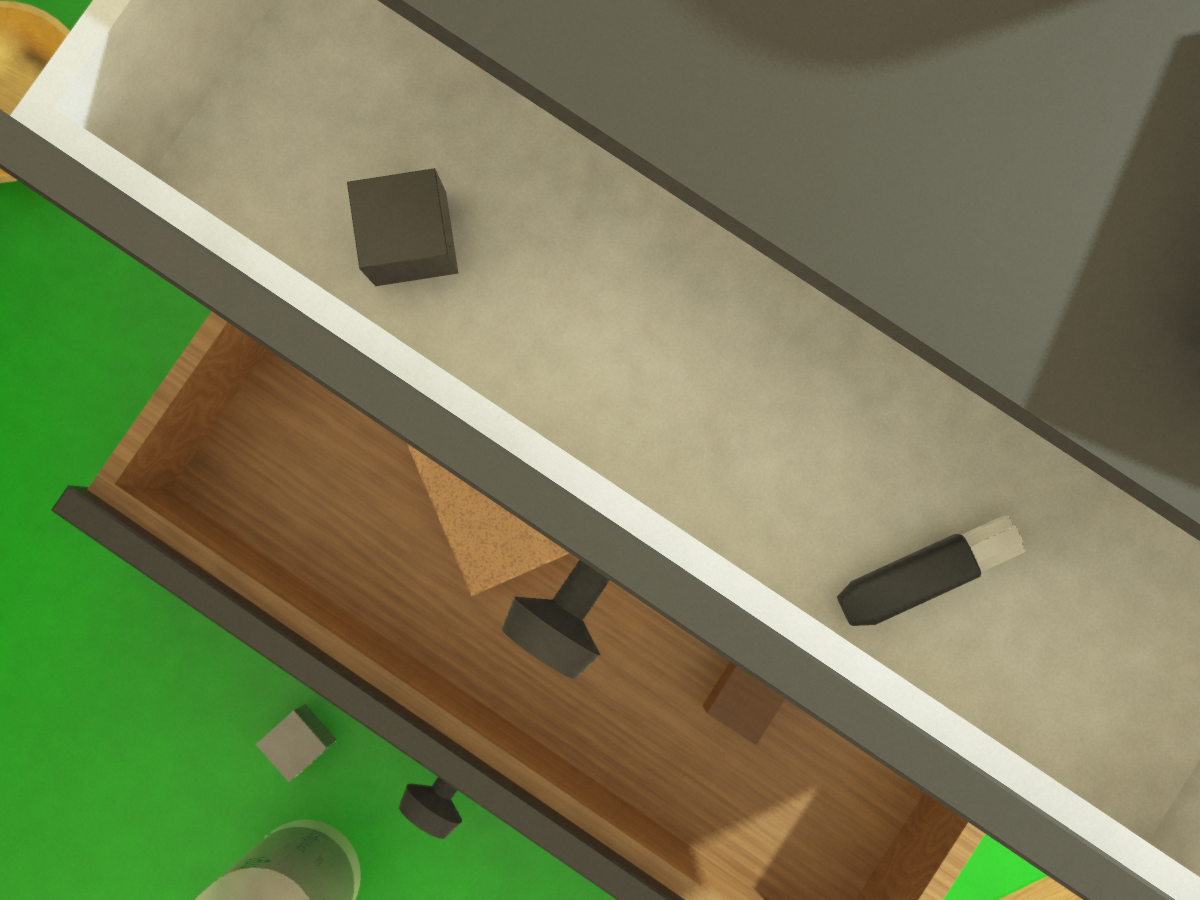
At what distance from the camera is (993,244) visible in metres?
0.29

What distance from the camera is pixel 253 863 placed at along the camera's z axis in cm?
50.4

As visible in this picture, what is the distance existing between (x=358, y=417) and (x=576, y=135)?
233 mm

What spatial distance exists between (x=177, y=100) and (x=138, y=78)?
0.085ft

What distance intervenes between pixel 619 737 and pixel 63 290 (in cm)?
33.7

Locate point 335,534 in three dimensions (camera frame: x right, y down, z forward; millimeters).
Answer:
(-121, 39, 575)

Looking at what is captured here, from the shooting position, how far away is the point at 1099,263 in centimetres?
28.7

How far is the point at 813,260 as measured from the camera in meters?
0.29

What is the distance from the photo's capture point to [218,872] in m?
0.58

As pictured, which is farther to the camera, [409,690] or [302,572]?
[302,572]

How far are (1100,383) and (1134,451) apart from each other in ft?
0.06

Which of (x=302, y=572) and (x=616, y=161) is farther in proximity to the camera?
(x=302, y=572)

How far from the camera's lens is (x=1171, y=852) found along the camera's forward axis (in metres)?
0.36

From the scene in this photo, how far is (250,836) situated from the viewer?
0.58 m

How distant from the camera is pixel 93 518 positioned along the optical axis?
0.49 meters

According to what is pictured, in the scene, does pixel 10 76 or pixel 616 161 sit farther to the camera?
pixel 10 76

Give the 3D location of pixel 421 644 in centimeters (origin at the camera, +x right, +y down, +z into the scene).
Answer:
(-8.1, 8.9, 57.2)

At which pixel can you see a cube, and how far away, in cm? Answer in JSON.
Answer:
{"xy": [743, 703], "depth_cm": 54.4}
